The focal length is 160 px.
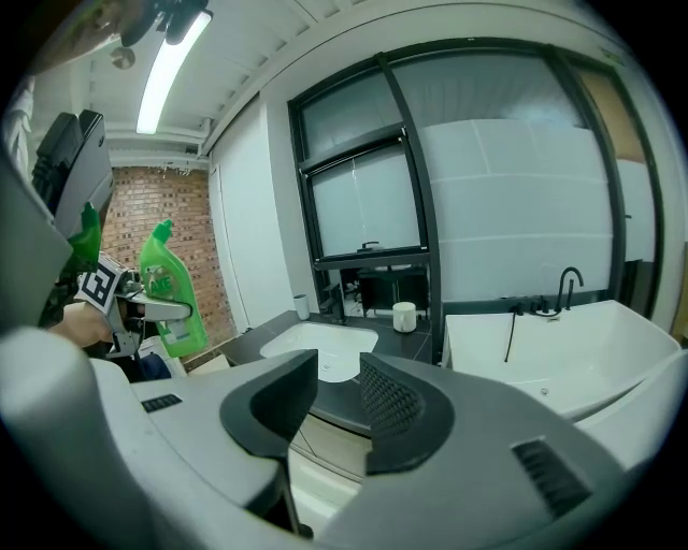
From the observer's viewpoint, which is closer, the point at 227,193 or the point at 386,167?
the point at 386,167

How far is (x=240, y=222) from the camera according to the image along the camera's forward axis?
4.423ft

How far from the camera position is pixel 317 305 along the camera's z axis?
1.43 metres

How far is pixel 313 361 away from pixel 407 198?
1130 millimetres

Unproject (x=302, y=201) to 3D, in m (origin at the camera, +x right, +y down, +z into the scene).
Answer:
(-0.323, -0.605, 1.273)

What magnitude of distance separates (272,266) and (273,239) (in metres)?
0.22

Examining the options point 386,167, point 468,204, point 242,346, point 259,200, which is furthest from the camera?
point 259,200

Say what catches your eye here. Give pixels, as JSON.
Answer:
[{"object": "cleaner bottle", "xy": [173, 289]}]

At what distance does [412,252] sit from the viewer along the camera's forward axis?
3.247ft

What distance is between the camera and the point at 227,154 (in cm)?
129.8

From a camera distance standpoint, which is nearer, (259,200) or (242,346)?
(242,346)

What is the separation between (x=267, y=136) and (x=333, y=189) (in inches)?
27.03

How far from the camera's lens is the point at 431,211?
0.86 m

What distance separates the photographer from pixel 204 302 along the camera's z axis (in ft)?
5.29

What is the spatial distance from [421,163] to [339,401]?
119.7cm

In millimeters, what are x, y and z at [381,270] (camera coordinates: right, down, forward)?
(305, -25, 1216)

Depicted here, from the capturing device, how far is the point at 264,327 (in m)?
0.78

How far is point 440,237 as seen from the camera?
0.95 meters
